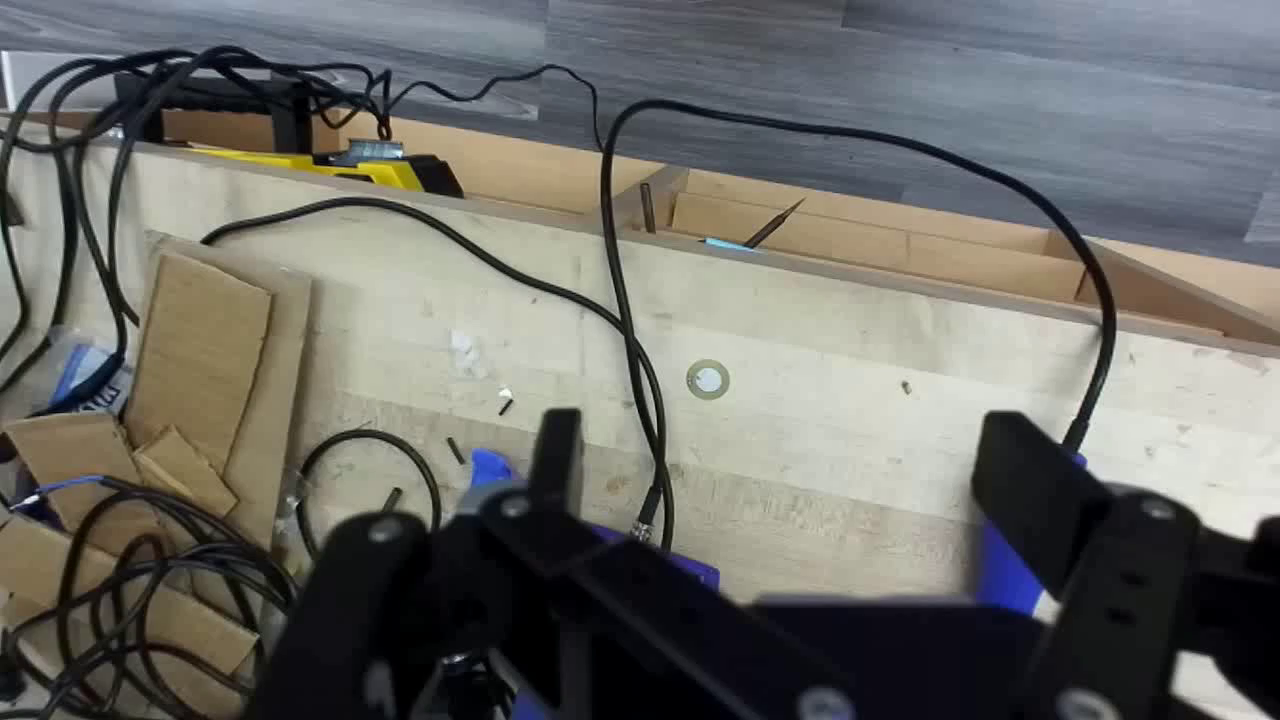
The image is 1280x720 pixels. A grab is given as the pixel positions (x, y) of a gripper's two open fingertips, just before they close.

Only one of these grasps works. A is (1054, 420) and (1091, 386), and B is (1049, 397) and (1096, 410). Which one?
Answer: B

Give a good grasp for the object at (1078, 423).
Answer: [[1062, 367], [1112, 381]]

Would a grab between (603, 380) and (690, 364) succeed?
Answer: Yes

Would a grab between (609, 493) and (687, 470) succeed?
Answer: No

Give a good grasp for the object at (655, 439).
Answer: [[618, 379], [675, 368]]

